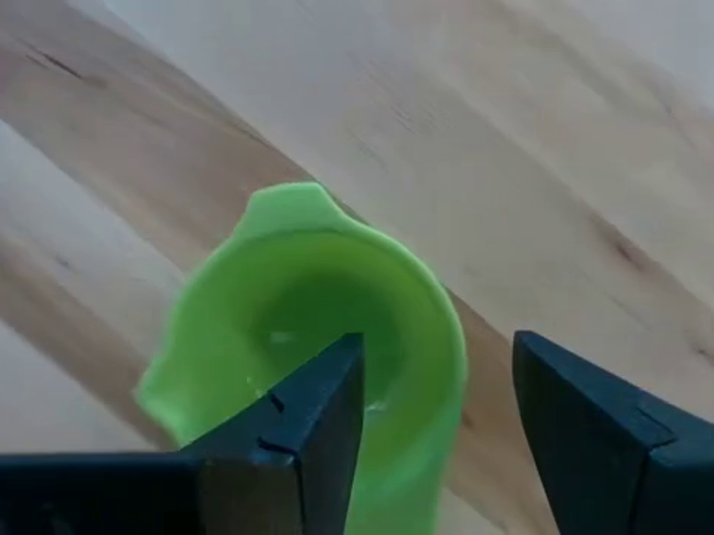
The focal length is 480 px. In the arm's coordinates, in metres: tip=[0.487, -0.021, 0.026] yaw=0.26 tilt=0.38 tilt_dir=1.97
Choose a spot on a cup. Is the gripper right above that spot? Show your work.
Cup: at (310, 321)
Spot straight below the gripper: (442, 341)
Offset right in the image: about -0.035 m
Offset up in the image: about 0.004 m
Image right, in the arm's axes = (cos(yaw), sin(yaw)) = (cos(0.26), sin(0.26)) = (0.966, 0.257)
Image up, in the arm's axes = (-sin(yaw), cos(yaw)) = (-0.257, 0.966)
Move = offset right * image right + offset up * image up = -0.035 * (0.966, 0.257) + 0.004 * (-0.257, 0.966) = (-0.035, -0.005) m
Goal = tip + move = (0.487, -0.021) + (-0.035, -0.005) = (0.452, -0.026) m
Length of the move = sqrt((-0.035)^2 + (-0.005)^2) = 0.035 m
Lined up (within 0.02 m)? 0.035 >= 0.02, so no
